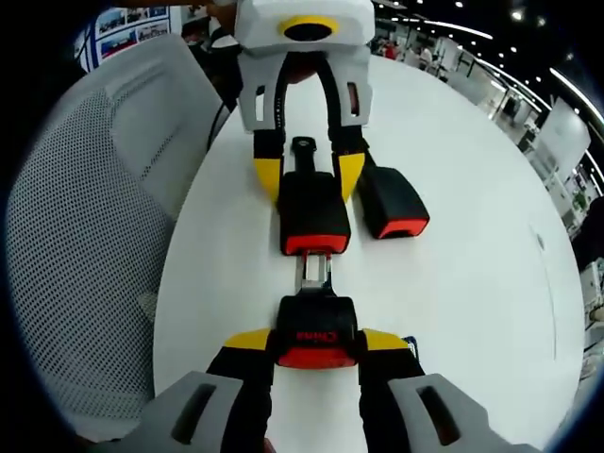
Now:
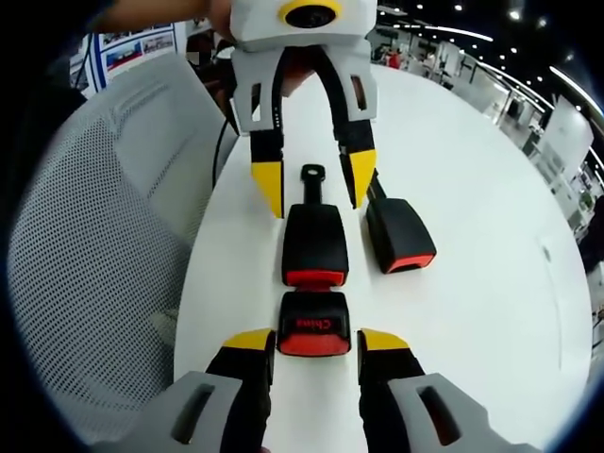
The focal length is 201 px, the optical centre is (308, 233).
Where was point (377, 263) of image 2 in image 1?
[367, 227]
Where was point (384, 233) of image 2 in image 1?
[375, 198]
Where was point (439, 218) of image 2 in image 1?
[430, 193]
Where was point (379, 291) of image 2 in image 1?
[370, 256]
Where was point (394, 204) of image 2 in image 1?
[386, 172]
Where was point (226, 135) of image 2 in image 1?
[221, 115]
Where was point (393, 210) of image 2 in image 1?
[384, 178]
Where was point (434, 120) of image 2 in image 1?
[427, 107]
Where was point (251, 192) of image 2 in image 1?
[243, 161]
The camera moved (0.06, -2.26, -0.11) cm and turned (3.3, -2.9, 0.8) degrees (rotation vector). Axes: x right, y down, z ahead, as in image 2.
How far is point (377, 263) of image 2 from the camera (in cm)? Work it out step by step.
Same point in image 1: (367, 227)
Lens distortion: small
Without the rotation = (367, 227) rotated by (-3.3, 2.9, -0.8) degrees = (378, 238)
Shift in y = 238 - 263 = -25 px
Pixels from centre = 238 - 233 = 5 px
Depth = (focal length * move down - pixels from centre * move ahead) / shift = (201 * (-2.26) - 5 * (-0.11)) / (-25) = (-454.26 - (-0.55)) / (-25) = -453.71 / (-25) = 18.1 cm
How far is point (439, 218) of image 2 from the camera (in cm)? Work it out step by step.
Same point in image 1: (430, 193)
Lens distortion: too large to triangulate
Depth ≈ 21.7 cm
